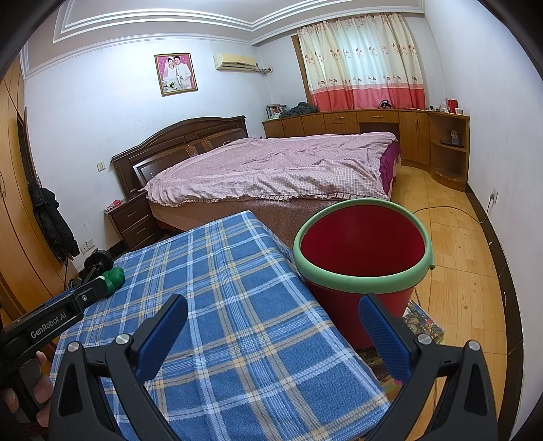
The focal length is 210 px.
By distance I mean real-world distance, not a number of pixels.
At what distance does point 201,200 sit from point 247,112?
8.578 feet

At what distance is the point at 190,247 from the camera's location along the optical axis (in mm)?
471

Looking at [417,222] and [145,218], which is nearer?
[417,222]

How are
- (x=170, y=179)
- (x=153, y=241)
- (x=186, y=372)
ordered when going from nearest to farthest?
(x=186, y=372), (x=170, y=179), (x=153, y=241)

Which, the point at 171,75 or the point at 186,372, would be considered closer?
the point at 186,372

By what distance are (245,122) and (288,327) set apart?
347.1 centimetres

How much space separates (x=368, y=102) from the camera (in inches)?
94.69

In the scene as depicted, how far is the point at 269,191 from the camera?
92.5 cm

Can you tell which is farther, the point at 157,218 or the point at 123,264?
the point at 157,218

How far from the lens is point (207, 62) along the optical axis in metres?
2.17

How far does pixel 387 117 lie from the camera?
7.111 ft

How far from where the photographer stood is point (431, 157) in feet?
5.88

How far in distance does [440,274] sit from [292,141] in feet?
6.26

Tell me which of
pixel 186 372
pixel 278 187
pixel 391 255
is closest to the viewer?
pixel 186 372

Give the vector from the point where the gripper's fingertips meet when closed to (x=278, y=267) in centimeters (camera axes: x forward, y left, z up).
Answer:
(20.7, -0.9, -1.5)

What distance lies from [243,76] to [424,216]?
3.37m

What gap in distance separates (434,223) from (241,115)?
3.07 m

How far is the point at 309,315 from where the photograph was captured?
245 mm

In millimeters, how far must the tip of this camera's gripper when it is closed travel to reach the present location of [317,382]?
125

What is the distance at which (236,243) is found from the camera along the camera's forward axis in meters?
0.44

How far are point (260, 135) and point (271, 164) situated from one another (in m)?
2.45

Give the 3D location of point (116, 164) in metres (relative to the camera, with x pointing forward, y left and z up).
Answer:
(1.650, 1.636, 0.758)

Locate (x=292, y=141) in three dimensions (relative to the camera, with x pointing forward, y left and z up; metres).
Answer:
(2.060, -0.215, 1.002)

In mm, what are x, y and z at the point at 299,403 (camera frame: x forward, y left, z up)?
(152, -27, -161)

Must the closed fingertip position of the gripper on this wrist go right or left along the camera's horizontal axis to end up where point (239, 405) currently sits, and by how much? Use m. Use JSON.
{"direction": "left", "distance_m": 0.035}

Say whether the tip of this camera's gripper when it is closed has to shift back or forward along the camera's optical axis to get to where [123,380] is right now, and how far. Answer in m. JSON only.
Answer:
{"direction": "back", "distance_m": 0.090}

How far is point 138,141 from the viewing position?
1815 millimetres
